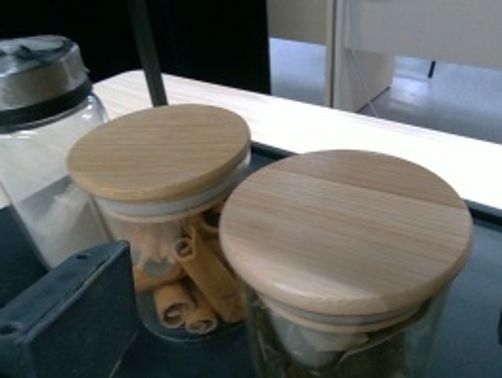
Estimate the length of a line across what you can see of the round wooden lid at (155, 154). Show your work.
Real size ≈ 5.9 cm
Endpoints: (69, 172), (249, 136)
Apparent size = √((249 − 69)² + (172 − 136)²) = 184 px
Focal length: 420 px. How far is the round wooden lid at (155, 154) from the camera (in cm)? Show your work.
Distance = focal length × real size ÷ apparent size = 420 × 5.9 ÷ 184 = 13.5 cm
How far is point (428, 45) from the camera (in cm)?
138.2
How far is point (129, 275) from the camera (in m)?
0.089
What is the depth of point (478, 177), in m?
0.293
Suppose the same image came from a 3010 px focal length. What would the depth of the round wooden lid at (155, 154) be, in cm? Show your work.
Distance = focal length × real size ÷ apparent size = 3010 × 5.9 ÷ 184 = 96.5 cm
